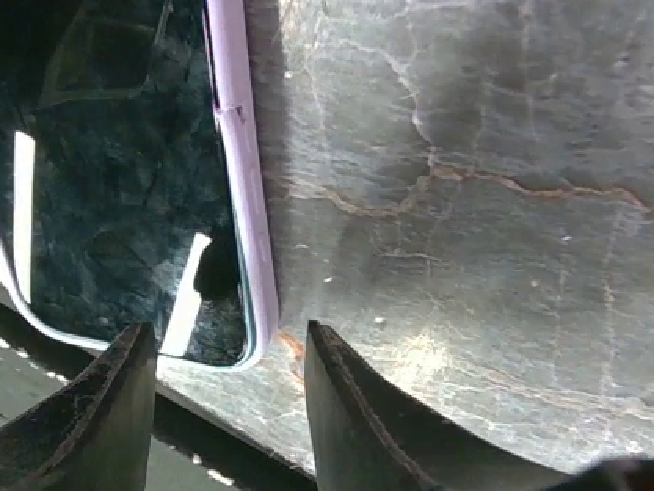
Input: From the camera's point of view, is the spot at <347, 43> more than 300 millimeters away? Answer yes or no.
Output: no
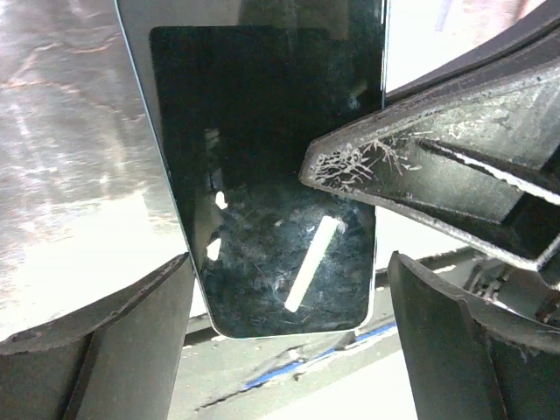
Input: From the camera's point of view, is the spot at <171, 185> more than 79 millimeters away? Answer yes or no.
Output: yes
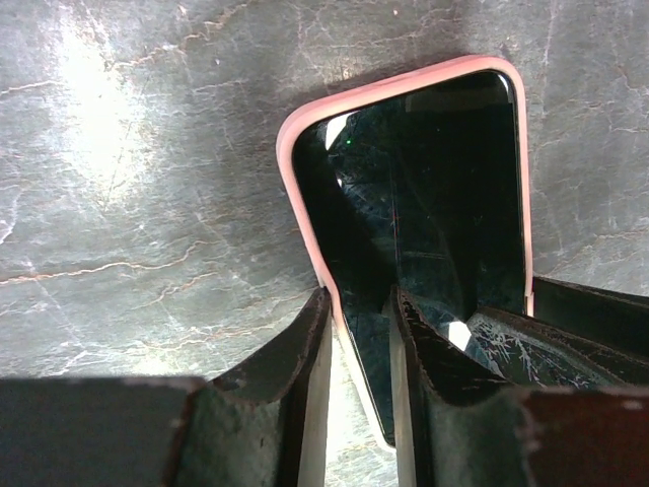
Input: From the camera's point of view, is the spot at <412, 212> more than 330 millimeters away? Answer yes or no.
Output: no
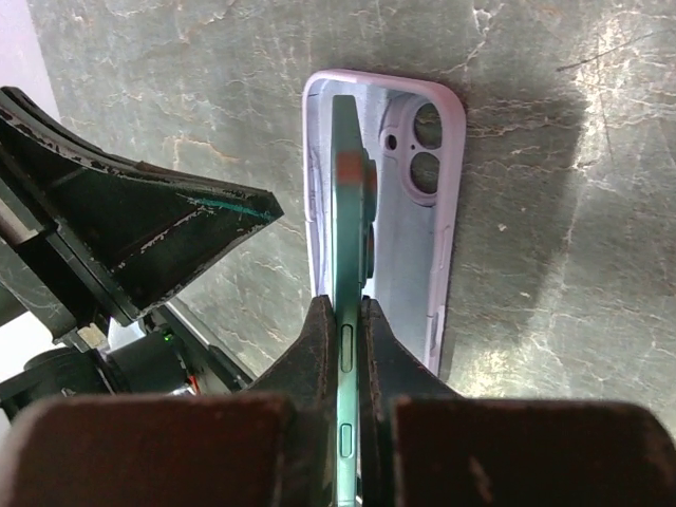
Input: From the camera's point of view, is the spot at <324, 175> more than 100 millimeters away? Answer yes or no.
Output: yes
